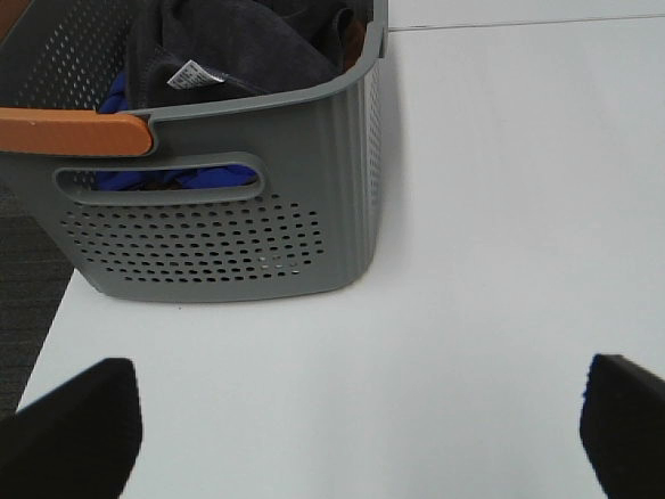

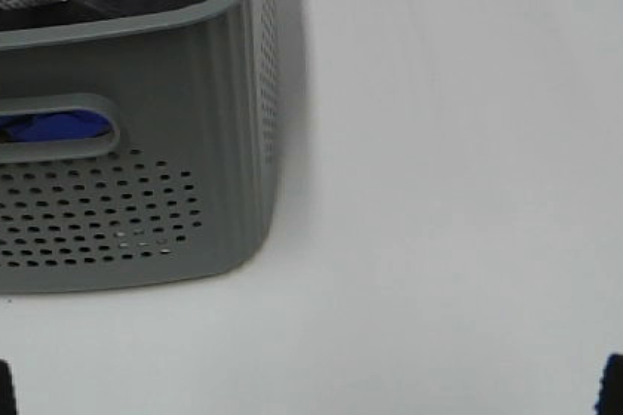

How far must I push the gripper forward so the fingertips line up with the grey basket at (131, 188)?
Looks like 9.5 inches.
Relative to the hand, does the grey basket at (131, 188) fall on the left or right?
left
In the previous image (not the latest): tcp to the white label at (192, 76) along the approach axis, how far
Close to 13.4 inches.
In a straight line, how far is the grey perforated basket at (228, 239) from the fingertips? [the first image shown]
10.7 inches in a straight line.
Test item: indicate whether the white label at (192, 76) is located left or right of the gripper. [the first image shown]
My answer: left.
